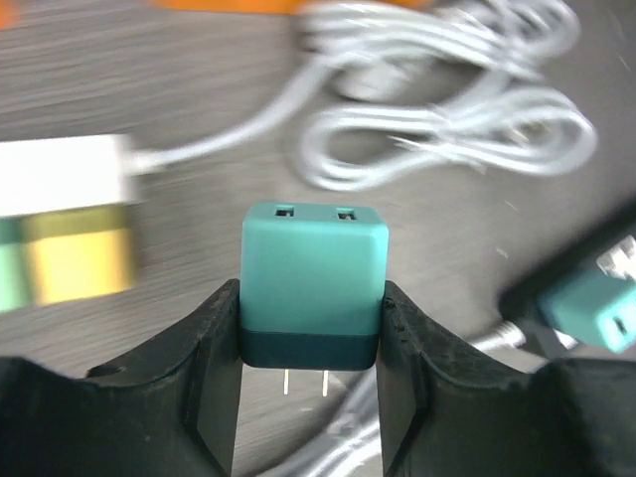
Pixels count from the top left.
**Give me the difference in range between the white strip near (13,184) and the teal plug near (314,263), the first being farther. (in centimeters) Tell me briefly.**
Estimated 6.6 cm.

**For my depth test, please say which of the spot at pixel (464,306) and the spot at pixel (254,244) is the farther object. Tell me briefly.**
That would be the spot at pixel (464,306).

**how far away is the spot at pixel (229,153) from the camera in this shot
(in centimeters) Tell me briefly.**
Roughly 25.1 cm.

